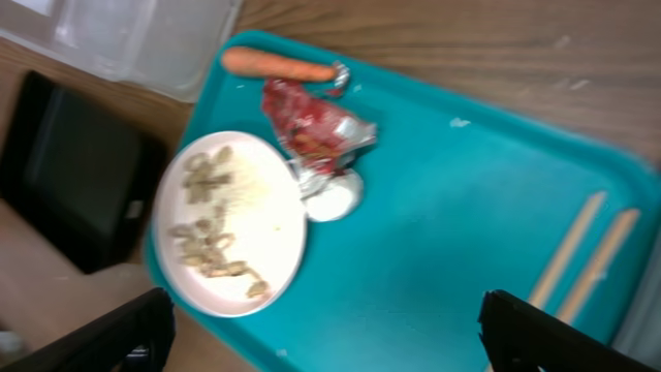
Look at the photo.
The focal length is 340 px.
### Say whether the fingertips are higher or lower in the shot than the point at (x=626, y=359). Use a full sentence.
The fingertips are higher in the shot.

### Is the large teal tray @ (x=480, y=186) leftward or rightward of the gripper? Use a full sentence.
Relative to my fingers, the large teal tray @ (x=480, y=186) is on my right.

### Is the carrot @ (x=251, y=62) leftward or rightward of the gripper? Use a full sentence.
Relative to my fingers, the carrot @ (x=251, y=62) is on my left.

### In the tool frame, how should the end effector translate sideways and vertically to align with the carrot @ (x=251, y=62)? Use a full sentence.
To center the carrot @ (x=251, y=62) on the tool axis, the gripper moves 78mm to the left and 43mm up.

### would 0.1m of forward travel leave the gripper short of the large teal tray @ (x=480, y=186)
Yes.

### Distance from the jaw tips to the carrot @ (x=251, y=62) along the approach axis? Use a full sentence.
The remaining forward travel before the fingers are even with the carrot @ (x=251, y=62) is 282mm.

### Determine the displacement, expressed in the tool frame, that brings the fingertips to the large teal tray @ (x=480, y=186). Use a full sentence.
The fingertips will meet the large teal tray @ (x=480, y=186) after a gripper-frame move of 123mm to the right, 42mm down and 174mm forward.

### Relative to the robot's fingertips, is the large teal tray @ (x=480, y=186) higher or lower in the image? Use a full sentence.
In the image, the large teal tray @ (x=480, y=186) appears higher than the robot's fingertips.

